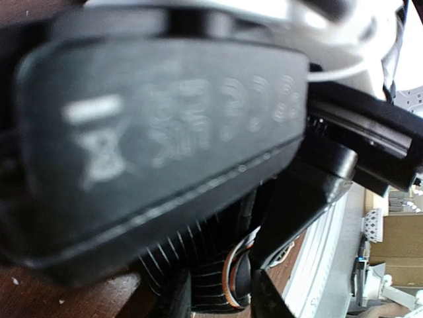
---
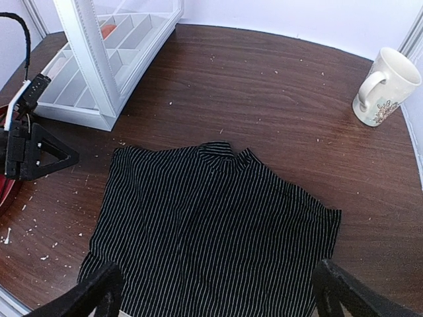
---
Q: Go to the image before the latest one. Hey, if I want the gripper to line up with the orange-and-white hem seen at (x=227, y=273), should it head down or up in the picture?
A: Up.
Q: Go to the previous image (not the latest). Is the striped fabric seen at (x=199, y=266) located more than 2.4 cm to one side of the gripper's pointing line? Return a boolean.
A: False
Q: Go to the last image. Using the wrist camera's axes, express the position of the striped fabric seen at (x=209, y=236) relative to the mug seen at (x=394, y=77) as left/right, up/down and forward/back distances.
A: Left by 28.9 cm, down by 22.8 cm, forward by 2.2 cm.
